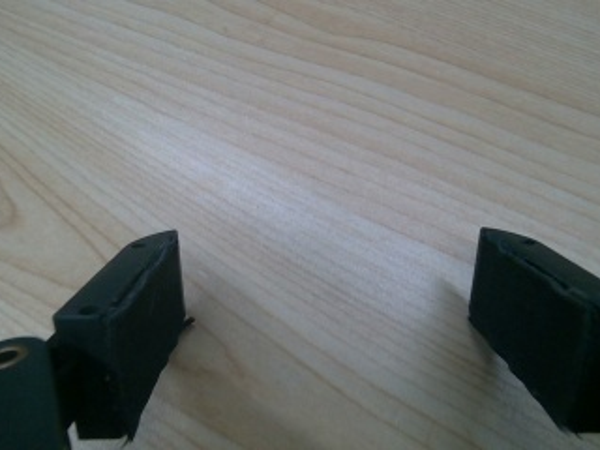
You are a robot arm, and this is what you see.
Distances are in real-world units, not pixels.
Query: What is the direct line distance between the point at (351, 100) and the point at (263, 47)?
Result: Roughly 4.2 cm.
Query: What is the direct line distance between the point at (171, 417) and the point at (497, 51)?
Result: Roughly 16.3 cm.
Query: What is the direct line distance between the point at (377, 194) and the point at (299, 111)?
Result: Roughly 4.1 cm.
